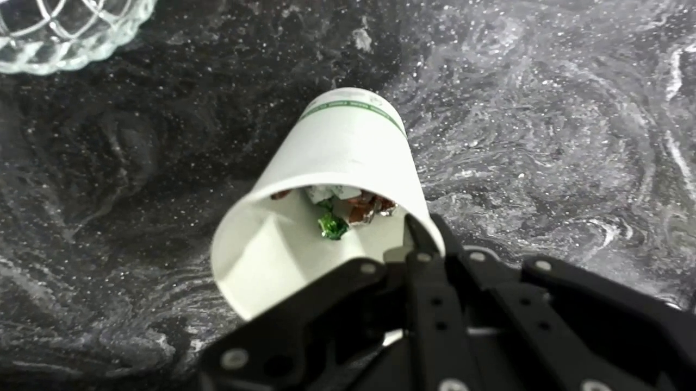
Q1. How far does the camera sit from the spot at pixel (629,94)? Roughly is fine.
A1. Around 30 cm

Q2. Would you say the spot at pixel (49,121) lies more than 13 cm from where the camera is? Answer yes or no.
A2. Yes

Q3. I want to know how far the spot at pixel (174,351) is from the camera. Roughly is fine.
A3. Around 38 cm

Q4. Tell me how far into the scene the spot at pixel (420,123) sits, measured from the camera. Roughly is fine.
A4. Around 28 cm

Q5. what depth is the spot at pixel (111,58) at
Roughly is fine.
A5. Around 22 cm

Q6. What's the depth to the spot at pixel (578,30)? Roughly is fine.
A6. Around 26 cm

